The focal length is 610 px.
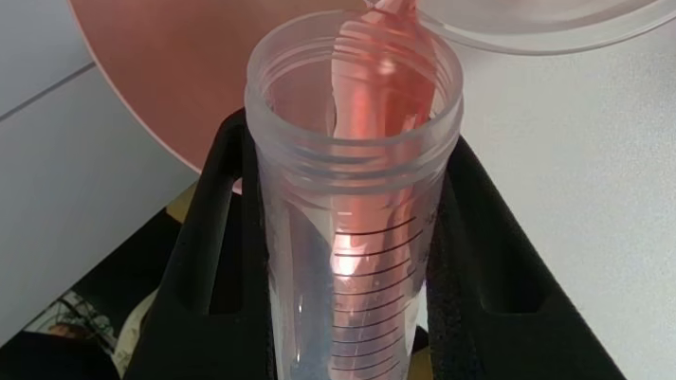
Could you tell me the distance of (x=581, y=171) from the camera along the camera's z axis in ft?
0.82

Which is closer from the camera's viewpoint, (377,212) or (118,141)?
(377,212)

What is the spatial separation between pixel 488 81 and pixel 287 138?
172 millimetres

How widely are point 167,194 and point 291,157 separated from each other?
0.69 meters

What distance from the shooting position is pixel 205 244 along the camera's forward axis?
9.0 centimetres

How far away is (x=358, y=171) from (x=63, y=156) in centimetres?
43.9

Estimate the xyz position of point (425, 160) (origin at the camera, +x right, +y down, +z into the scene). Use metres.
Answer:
(0.014, -0.005, 0.098)

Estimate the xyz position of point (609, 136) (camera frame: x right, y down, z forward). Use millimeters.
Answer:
(100, -20, 234)

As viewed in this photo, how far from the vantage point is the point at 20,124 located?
1.289 feet

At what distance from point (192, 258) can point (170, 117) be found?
0.621 feet

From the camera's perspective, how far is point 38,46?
356 millimetres

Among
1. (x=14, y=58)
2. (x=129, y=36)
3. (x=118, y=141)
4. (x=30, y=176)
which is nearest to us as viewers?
(x=129, y=36)

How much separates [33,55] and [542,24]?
33.7cm

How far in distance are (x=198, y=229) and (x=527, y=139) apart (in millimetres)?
192

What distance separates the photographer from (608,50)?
0.21m

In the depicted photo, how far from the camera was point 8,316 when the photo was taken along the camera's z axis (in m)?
0.60

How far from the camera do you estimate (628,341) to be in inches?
11.45

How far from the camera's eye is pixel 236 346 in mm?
73

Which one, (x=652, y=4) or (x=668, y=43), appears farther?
(x=668, y=43)

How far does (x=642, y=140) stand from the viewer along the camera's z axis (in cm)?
22.8

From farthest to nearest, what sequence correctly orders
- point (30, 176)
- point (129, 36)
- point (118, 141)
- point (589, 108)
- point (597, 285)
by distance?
1. point (118, 141)
2. point (30, 176)
3. point (597, 285)
4. point (129, 36)
5. point (589, 108)

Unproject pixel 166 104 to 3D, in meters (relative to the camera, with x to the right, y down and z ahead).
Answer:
(-0.076, -0.038, 0.264)

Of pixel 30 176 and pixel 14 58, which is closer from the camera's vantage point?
pixel 14 58
